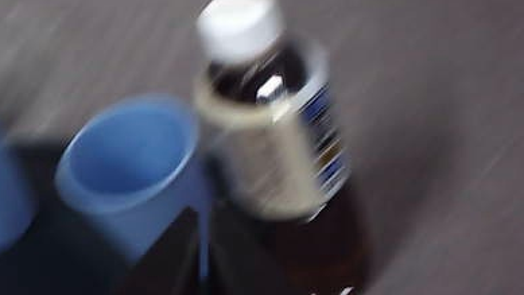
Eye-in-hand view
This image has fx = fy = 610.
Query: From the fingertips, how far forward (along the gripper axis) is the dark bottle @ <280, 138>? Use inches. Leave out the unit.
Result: 5.1
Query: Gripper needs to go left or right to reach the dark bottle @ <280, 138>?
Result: right
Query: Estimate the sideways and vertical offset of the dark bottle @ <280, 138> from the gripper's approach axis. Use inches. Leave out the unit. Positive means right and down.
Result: [1.3, 1.8]
